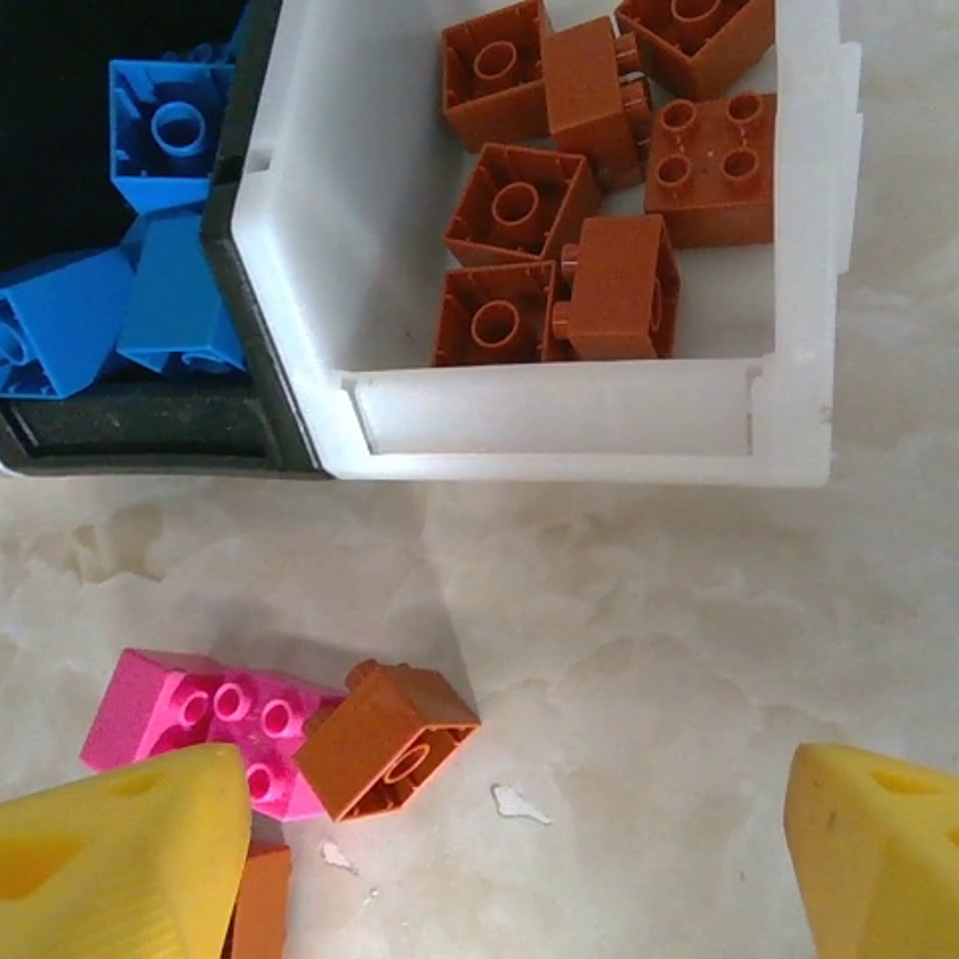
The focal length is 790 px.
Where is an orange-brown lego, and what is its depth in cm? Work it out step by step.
Location: (374, 748)
Edges: (318, 795), (438, 675)
Size in pixels = √((438 − 318)² + (795 − 675)²) = 170 px
Actual size ≈ 4.0 cm
Depth = focal length × actual size / size in pixels = 790 × 4.0 / 170 = 18.6 cm
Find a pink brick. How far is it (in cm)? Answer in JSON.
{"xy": [168, 700], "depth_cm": 20.3}
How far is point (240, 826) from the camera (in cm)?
9.2
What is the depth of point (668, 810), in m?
0.180
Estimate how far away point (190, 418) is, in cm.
21.2
